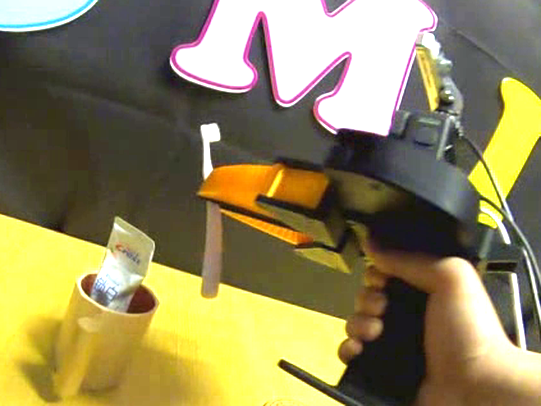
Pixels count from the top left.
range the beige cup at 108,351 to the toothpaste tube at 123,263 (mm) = 92
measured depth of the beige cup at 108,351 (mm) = 311
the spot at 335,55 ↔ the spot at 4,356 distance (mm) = 585
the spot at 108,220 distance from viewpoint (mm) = 614
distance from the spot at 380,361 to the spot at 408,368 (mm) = 17
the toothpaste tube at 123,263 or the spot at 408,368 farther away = toothpaste tube at 123,263
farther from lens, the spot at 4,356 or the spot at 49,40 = spot at 49,40
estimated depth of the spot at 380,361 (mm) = 205
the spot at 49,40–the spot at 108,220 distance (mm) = 332
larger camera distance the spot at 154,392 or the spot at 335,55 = spot at 335,55
